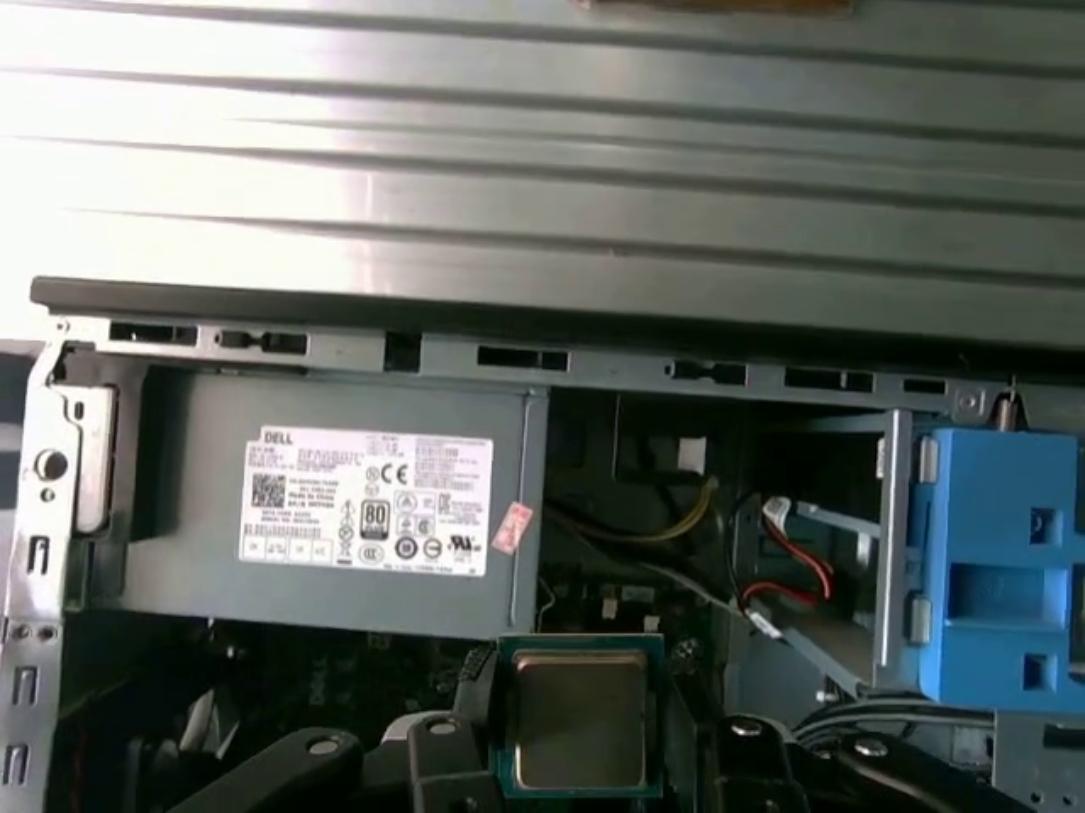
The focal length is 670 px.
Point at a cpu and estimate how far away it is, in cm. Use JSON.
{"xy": [584, 722], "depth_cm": 15.0}
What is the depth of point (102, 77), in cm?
37.7
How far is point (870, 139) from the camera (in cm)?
36.9
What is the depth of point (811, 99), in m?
0.370
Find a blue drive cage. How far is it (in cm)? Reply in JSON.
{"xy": [1001, 575], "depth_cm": 19.9}
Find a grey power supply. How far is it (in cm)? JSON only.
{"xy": [322, 508], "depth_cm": 20.9}
